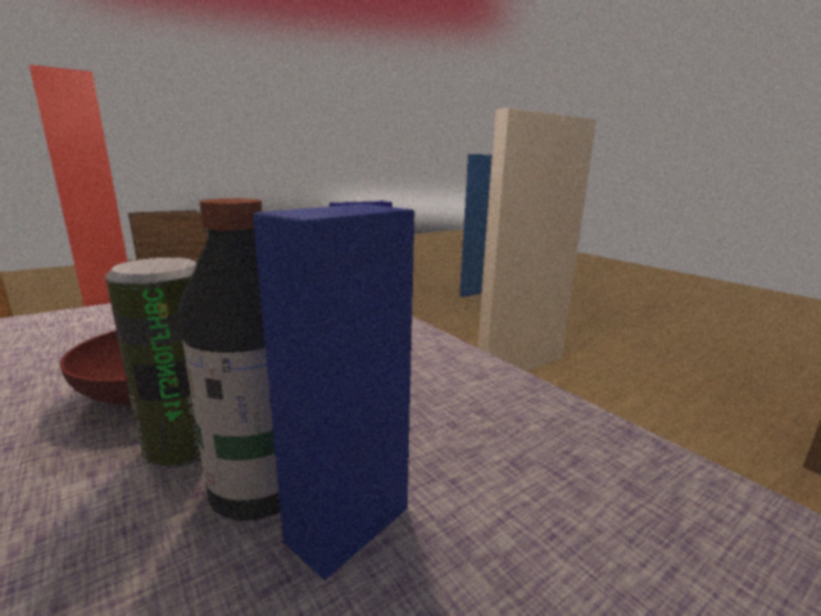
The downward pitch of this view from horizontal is 18 deg.
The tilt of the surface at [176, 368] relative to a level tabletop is 90 deg.
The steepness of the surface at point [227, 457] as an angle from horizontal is 90 deg.
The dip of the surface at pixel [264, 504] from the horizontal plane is 90 deg.
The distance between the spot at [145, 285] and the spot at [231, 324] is 3 inches.
